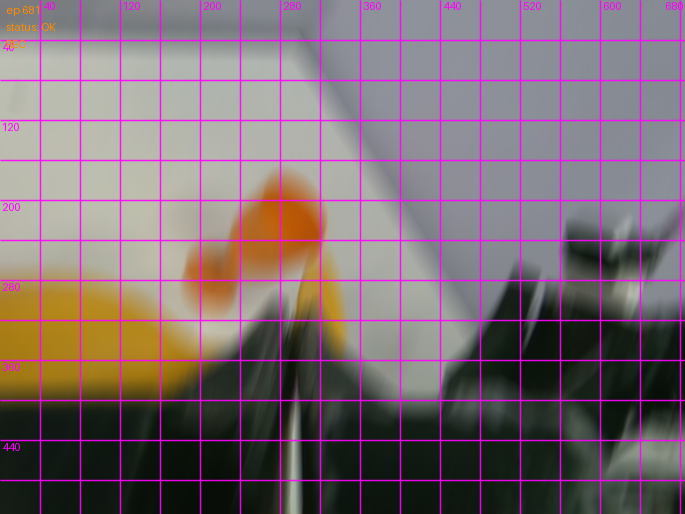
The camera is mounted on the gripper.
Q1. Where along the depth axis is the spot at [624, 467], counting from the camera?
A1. About 609 mm

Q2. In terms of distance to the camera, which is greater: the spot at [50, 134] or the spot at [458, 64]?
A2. The spot at [458, 64]

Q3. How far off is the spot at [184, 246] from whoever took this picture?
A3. About 552 mm

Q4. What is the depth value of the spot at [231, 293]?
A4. About 571 mm

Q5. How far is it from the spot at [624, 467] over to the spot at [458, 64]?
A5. About 663 mm

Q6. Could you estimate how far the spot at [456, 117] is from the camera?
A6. About 862 mm

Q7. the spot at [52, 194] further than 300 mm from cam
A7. Yes

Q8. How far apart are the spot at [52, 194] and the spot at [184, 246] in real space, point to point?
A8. About 151 mm

